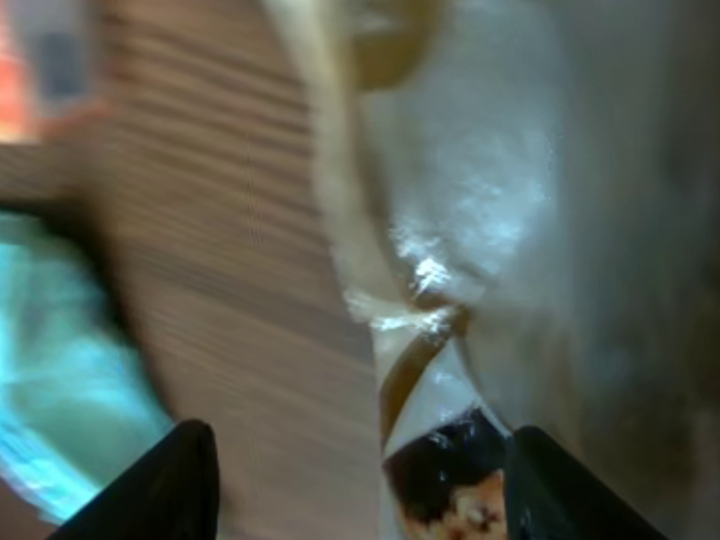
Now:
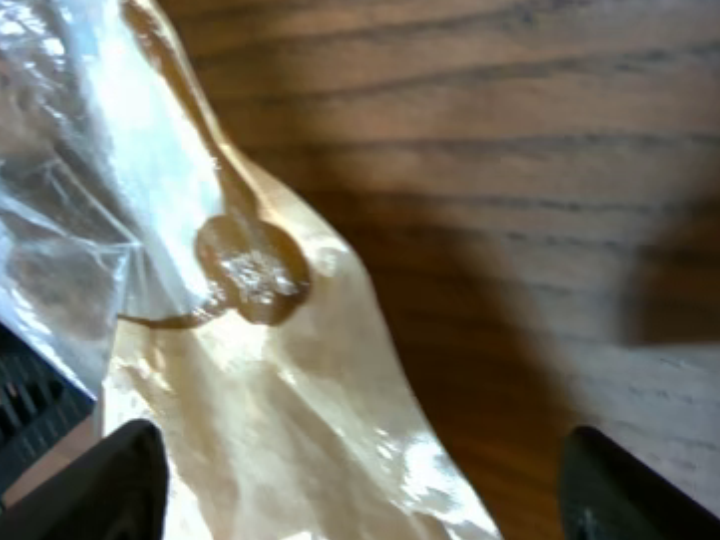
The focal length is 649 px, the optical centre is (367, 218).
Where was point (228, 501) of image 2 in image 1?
out of view
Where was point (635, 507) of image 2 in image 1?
on the gripper
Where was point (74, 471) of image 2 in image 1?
on the gripper
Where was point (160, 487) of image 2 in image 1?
on the gripper
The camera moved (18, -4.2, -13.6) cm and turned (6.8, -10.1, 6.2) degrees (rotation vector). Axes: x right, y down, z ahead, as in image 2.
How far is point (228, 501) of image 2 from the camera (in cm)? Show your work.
In image 1: out of view, so can't triangulate
Depth ~ 14.3 cm
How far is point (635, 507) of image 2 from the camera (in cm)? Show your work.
In image 1: it moves with the camera, so can't triangulate
Depth ~ 6.9 cm
